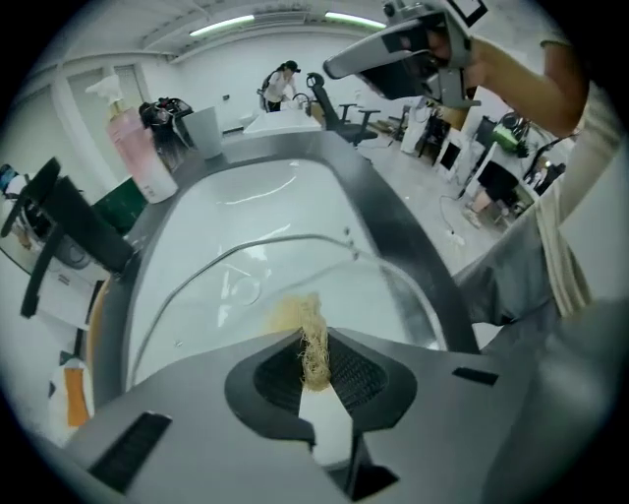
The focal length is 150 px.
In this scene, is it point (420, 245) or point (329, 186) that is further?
point (329, 186)

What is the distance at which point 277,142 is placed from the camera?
1.057 ft

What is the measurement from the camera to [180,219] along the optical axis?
0.20 meters

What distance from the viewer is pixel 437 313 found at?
4.51 inches

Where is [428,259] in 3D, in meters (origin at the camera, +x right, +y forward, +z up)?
(0.130, 0.145, -0.006)

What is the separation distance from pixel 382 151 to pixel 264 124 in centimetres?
212.8

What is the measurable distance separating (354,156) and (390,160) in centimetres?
253.1

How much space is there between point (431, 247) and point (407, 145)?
10.537 ft

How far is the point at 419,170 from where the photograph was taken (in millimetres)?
1966

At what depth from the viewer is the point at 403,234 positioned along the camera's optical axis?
16.3cm

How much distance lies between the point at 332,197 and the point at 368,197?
0.06m

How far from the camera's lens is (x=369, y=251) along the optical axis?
16.2cm

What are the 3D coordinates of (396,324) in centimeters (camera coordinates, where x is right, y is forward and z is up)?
(7.8, 12.3, -6.6)

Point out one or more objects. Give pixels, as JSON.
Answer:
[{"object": "glass lid", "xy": [247, 281]}]

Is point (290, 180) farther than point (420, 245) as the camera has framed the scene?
Yes

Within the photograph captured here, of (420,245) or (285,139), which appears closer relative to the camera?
(420,245)

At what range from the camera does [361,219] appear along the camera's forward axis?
179 millimetres

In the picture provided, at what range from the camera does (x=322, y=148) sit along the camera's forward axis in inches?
11.68
